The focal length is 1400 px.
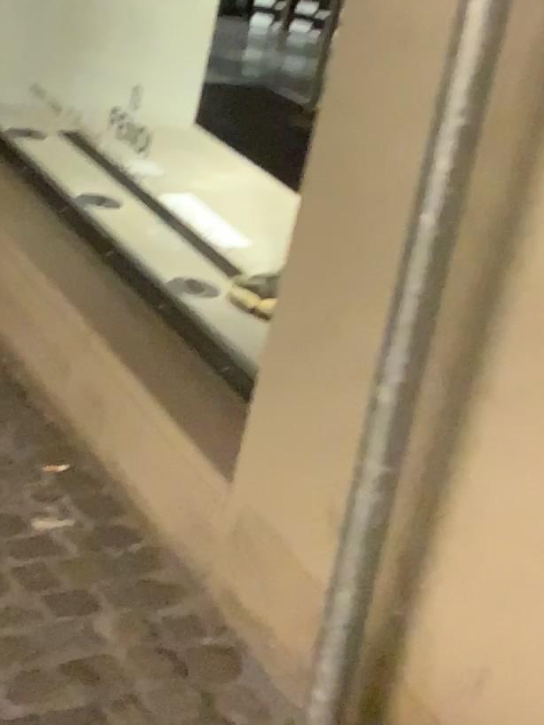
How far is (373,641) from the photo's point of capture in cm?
204

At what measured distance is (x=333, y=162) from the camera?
216 centimetres

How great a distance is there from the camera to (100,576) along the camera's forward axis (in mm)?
2563

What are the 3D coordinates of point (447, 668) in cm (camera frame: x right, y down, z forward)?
(24, 41, 199)

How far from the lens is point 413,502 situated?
197 centimetres

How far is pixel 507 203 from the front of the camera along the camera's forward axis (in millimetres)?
1844

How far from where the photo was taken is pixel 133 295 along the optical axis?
3.15m

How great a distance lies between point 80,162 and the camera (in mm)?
4125

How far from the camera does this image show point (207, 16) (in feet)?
15.0

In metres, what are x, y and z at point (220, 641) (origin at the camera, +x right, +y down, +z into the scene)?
(-0.09, 0.46, 2.41)

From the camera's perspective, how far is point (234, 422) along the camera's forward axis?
102 inches
